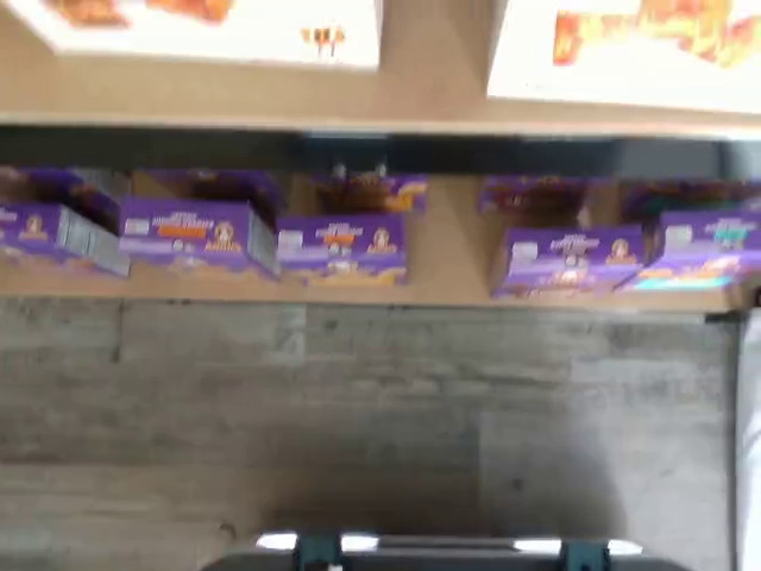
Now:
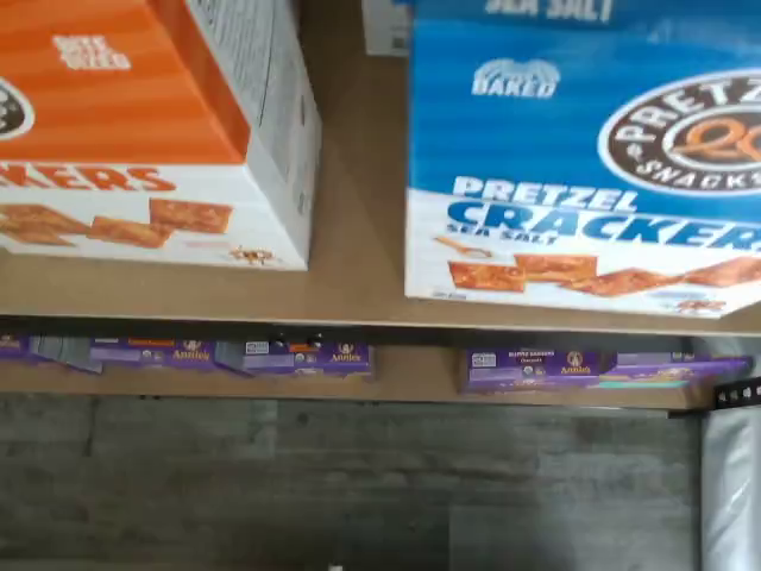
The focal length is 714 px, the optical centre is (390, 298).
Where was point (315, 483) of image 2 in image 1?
[345, 389]
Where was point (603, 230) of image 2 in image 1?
out of view
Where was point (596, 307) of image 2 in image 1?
[700, 98]
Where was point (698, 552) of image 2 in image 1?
[732, 456]
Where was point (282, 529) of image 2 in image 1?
[312, 434]
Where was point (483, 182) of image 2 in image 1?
out of view
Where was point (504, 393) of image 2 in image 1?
[540, 292]
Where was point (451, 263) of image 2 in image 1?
[560, 15]
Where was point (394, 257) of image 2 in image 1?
[473, 53]
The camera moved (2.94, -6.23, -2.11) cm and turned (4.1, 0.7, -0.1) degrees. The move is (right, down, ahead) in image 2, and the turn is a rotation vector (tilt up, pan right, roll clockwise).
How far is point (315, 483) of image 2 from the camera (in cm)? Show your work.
Same point in image 1: (345, 389)
Lens distortion: small
With the camera's turn undone = (345, 389) rotated by (-4.1, -0.7, 0.1) degrees = (335, 442)
Shift in y = 442 - 483 = -41 px
Pixels from centre = 442 - 298 = 144 px
Depth = (focal length * move down - pixels from centre * move ahead) / shift = (714 * (-6.23) - 144 * (-2.11)) / (-41) = (-4448.22 - (-303.84)) / (-41) = -4144.38 / (-41) = 101.1 cm
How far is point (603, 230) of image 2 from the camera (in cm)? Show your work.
Same point in image 1: out of view, so can't triangulate
Depth by eye: about 21.5 cm
